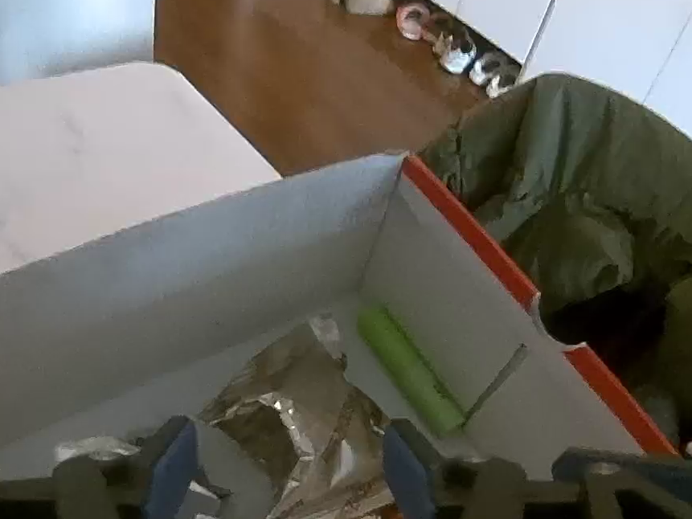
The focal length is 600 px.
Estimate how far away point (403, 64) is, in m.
2.025
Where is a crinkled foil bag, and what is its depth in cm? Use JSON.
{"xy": [290, 409], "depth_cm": 25.1}
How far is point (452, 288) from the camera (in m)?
0.276
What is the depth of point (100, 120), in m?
0.418
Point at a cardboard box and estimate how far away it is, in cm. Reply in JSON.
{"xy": [120, 333], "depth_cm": 25.4}
